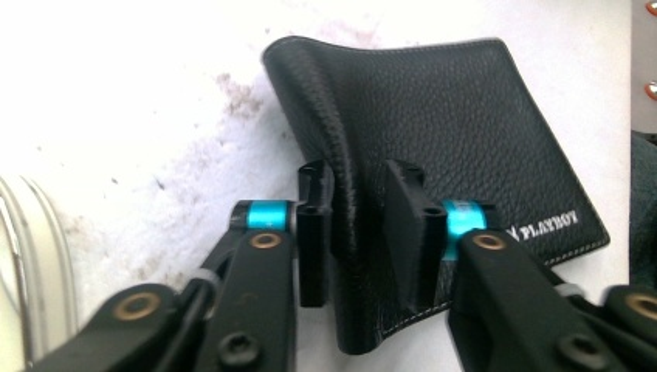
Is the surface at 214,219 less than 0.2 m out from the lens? yes
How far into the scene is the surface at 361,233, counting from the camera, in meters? 0.09 m
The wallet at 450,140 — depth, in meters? 0.12 m
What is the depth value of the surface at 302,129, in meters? 0.10 m
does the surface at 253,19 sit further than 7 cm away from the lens yes
